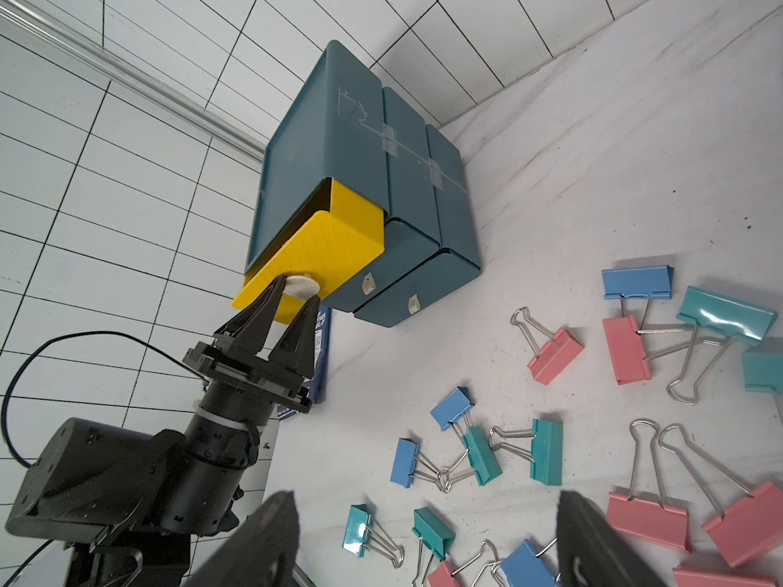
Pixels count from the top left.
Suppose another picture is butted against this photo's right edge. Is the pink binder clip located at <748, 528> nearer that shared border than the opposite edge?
yes

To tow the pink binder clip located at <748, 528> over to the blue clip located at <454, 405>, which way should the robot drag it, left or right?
left

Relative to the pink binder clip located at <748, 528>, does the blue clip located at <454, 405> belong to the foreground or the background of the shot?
the background

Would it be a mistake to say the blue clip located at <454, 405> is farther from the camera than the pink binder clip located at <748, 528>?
no

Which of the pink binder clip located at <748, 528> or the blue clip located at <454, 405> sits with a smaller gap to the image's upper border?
the blue clip

